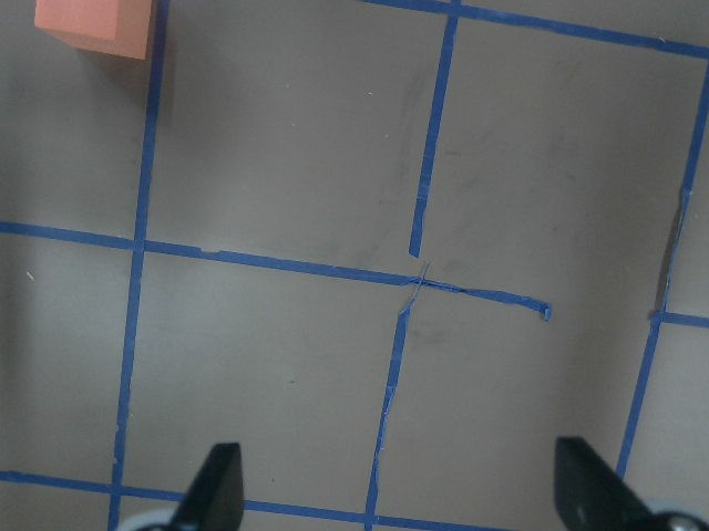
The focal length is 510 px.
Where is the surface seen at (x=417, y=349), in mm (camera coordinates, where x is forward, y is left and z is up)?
(478, -57, -76)

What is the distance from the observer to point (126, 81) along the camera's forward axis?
0.44m

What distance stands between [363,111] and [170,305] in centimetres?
24.5

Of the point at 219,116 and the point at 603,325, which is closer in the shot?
the point at 219,116

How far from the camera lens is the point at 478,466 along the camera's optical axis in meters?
0.50

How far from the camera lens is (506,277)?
1.544 ft

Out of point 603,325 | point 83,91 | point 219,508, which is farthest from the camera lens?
point 603,325

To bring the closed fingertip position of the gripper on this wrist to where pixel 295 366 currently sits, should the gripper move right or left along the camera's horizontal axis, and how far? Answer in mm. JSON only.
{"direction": "left", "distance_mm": 68}

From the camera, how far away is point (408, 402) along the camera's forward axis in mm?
485

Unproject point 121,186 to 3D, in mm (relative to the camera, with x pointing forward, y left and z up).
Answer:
(449, 205, 71)

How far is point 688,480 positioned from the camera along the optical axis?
505 millimetres

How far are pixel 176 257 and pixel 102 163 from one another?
4.02 inches

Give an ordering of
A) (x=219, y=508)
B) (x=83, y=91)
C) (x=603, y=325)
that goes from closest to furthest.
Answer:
(x=219, y=508) < (x=83, y=91) < (x=603, y=325)

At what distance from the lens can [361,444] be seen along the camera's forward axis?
1.605 feet

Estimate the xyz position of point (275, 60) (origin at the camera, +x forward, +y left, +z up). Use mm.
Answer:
(438, 69, 177)

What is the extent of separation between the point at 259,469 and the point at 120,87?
1.204 ft

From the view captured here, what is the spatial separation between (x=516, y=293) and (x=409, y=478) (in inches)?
8.08

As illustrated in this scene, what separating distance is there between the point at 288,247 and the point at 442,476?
0.27m

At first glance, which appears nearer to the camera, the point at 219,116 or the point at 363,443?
the point at 219,116

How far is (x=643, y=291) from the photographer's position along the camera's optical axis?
0.48 metres

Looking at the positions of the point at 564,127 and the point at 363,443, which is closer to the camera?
the point at 564,127

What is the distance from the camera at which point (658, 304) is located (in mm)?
479

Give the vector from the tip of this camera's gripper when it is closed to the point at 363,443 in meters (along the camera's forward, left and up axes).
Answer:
(0.329, 0.005, -0.110)

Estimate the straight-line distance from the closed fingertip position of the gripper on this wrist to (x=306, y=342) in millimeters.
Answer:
319

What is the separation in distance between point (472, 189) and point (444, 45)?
0.12 m

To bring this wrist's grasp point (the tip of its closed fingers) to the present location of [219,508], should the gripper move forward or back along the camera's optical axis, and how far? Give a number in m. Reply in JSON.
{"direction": "back", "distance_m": 0.037}

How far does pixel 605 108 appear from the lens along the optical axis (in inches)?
17.78
